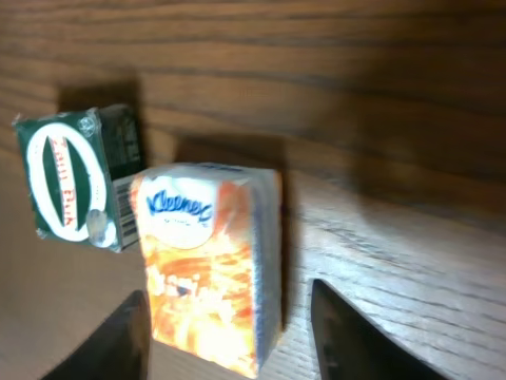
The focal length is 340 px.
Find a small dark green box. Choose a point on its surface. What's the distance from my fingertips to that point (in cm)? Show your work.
Where the fingertips would meet: pixel (218, 314), depth ≈ 9.5 cm
Small dark green box: pixel (80, 147), depth ≈ 15.0 cm
Ahead = object depth − fingertip depth = 15.0 − 9.5 = 5.5 cm
Right of the fingertips ≈ -6.1 cm
Down from the fingertips ≈ -5.3 cm
Distance = √(ahead² + right² + down²) = √(5.5² + (-6.1)² + (-5.3)²) = 9.8 cm
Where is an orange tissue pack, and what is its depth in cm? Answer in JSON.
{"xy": [205, 205], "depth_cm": 11.3}
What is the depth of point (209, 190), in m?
0.11
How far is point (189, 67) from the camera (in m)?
0.14
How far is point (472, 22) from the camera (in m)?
0.09
